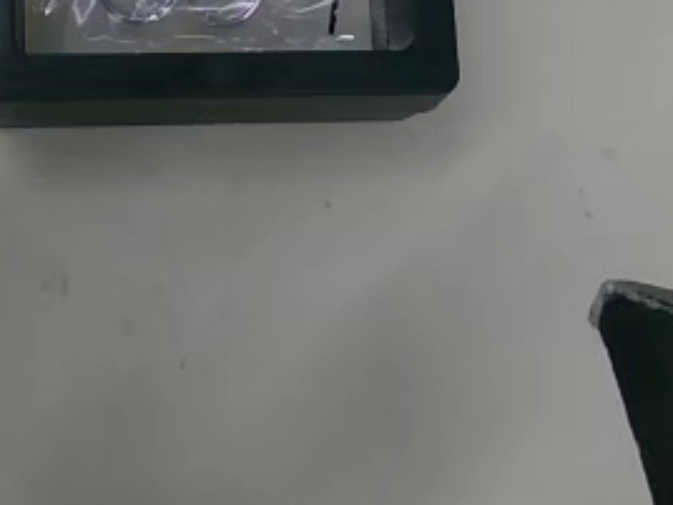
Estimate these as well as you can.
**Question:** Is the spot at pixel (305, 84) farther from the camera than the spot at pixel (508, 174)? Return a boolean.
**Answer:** false

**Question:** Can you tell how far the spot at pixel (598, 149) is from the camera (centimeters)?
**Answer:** Estimated at 16.8 centimeters.

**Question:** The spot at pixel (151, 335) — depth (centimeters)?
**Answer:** Looks like 14.7 centimeters.

